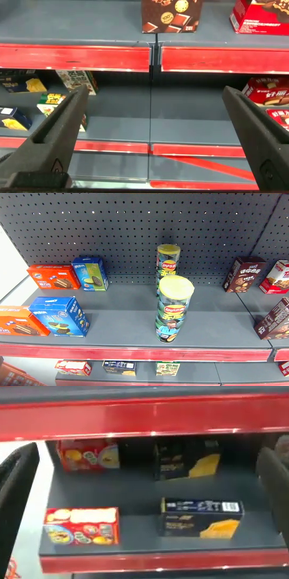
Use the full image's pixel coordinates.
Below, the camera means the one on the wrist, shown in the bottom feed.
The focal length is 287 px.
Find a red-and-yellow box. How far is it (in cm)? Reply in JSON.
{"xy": [81, 527], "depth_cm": 57.8}
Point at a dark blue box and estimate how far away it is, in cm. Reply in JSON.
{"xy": [202, 517], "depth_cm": 58.1}
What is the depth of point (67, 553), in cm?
62.2
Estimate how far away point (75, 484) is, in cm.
73.2
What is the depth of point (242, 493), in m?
0.705
